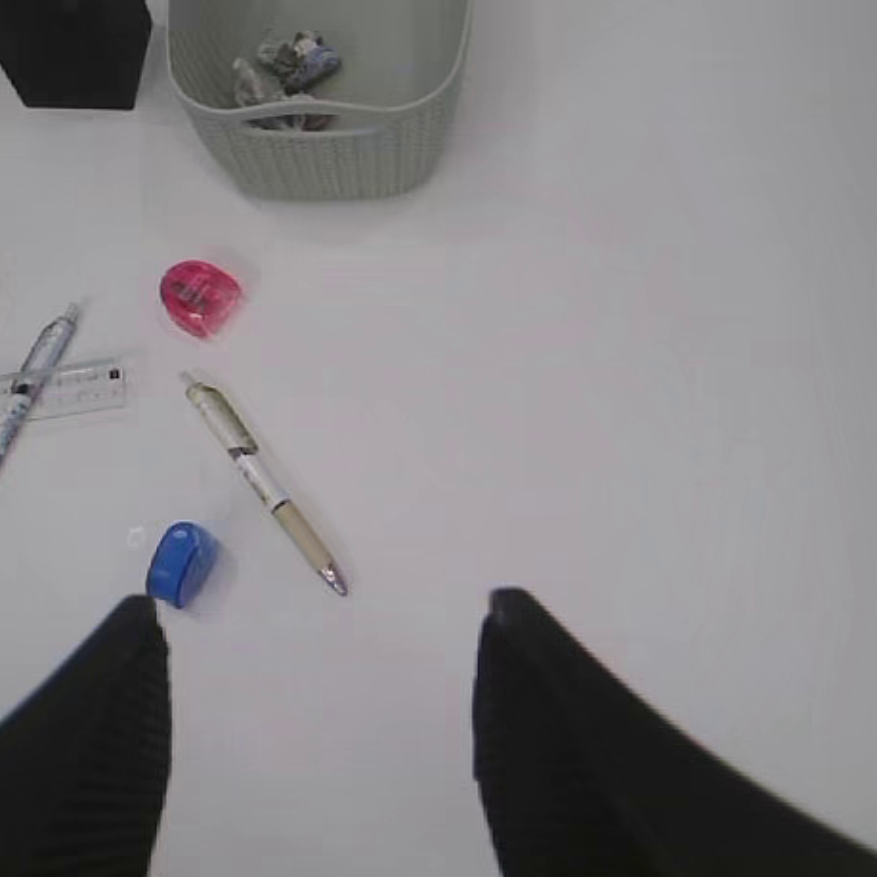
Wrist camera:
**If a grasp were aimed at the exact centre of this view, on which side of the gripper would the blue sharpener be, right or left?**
Left.

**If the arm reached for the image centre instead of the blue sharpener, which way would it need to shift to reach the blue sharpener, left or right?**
Left.

